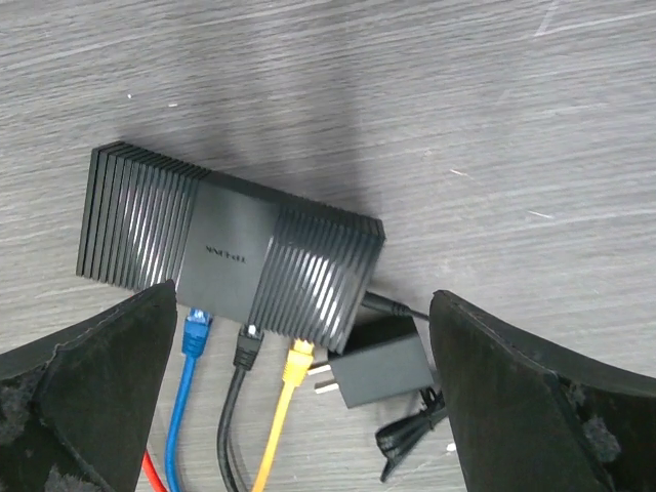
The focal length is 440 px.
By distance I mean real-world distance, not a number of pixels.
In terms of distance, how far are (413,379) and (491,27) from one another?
0.568 ft

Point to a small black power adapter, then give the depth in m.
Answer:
(372,374), 0.232 m

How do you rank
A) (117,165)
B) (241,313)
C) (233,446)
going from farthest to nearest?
(233,446)
(241,313)
(117,165)

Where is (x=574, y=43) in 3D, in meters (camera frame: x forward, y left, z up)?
(0.202, -0.110, 0.091)

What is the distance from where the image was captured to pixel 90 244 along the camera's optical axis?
207 mm

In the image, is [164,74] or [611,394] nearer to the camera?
[611,394]

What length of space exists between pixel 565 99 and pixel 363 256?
119mm

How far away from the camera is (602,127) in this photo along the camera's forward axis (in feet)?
0.702

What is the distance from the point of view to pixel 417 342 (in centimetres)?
22.5

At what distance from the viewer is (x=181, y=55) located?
205mm

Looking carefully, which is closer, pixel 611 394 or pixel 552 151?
pixel 611 394

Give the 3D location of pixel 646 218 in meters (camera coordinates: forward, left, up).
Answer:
(0.228, -0.159, 0.014)

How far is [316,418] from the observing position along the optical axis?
10.64 inches

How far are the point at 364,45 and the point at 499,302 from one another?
0.150 m

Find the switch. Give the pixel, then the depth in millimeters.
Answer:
[230,251], 209 millimeters

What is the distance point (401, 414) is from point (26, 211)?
24.2cm

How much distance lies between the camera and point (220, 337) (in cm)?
25.3

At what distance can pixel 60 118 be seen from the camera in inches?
8.45

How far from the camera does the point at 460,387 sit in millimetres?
119
